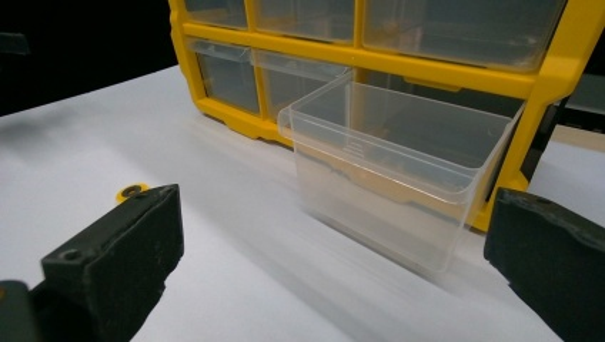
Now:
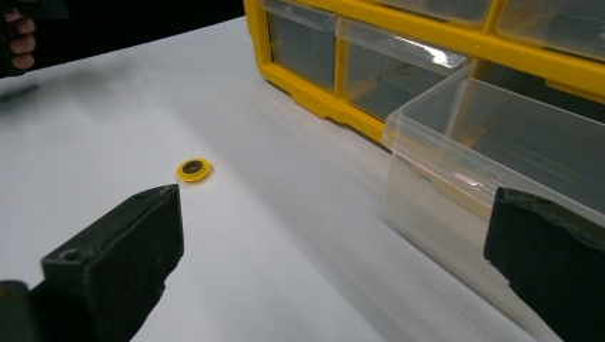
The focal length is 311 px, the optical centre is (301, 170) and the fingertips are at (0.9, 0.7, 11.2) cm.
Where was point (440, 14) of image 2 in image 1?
[324, 38]
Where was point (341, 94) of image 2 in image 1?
[267, 115]
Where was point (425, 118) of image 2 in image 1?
[320, 115]
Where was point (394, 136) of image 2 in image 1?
[289, 127]
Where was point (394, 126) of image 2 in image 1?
[287, 119]
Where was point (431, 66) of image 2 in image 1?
[325, 77]
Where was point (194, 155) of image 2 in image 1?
[133, 182]
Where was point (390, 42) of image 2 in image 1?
[292, 63]
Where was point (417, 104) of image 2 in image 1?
[307, 102]
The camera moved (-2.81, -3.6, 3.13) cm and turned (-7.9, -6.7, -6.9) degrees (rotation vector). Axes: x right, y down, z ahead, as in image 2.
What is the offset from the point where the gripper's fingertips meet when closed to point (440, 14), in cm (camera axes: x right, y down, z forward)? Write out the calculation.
In image 1: (324, 38)
Lens distortion: small
With the camera's turn undone = (324, 38) rotated by (7.9, 6.7, 6.9) degrees = (384, -13)
Disparity in x = 384 - 440 = -56 px
Pixels from centre = 384 - 301 = 83 px
Depth = (focal length * move right - pixels from centre * move ahead) / disparity = (311 * (-2.81) - 83 * 3.13) / (-56) = (-873.91 - 259.79) / (-56) = -1133.7 / (-56) = 20.2 cm
Right of the camera = (x - centre x) * depth / focal length = (440 - 301) * 20.2 / 311 = 9.0 cm
Down from the camera = (y - centre y) * depth / focal length = (14 - 170) * 20.2 / 311 = -10.1 cm
From the fingertips = (right, down, depth) - fingertips = (9.0, -10.1, 20.2) - (0.9, 0.7, 11.2) = (8.1, -10.8, 9.0) cm
Between the fingers? no
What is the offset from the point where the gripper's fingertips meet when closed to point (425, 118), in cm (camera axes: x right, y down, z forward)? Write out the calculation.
In image 1: (320, 115)
Lens distortion: small
With the camera's turn undone = (320, 115) rotated by (7.9, 6.7, 6.9) degrees = (368, 73)
Disparity in x = 368 - 425 = -57 px
Pixels from centre = 368 - 301 = 67 px
Depth = (focal length * move right - pixels from centre * move ahead) / disparity = (311 * (-2.81) - 67 * 3.13) / (-57) = (-873.91 - 209.71) / (-57) = -1083.62 / (-57) = 19.0 cm
Right of the camera = (x - centre x) * depth / focal length = (425 - 301) * 19.0 / 311 = 7.6 cm
Down from the camera = (y - centre y) * depth / focal length = (118 - 170) * 19.0 / 311 = -3.2 cm
From the fingertips = (right, down, depth) - fingertips = (7.6, -3.2, 19.0) - (0.9, 0.7, 11.2) = (6.7, -3.9, 7.8) cm
Between the fingers? no
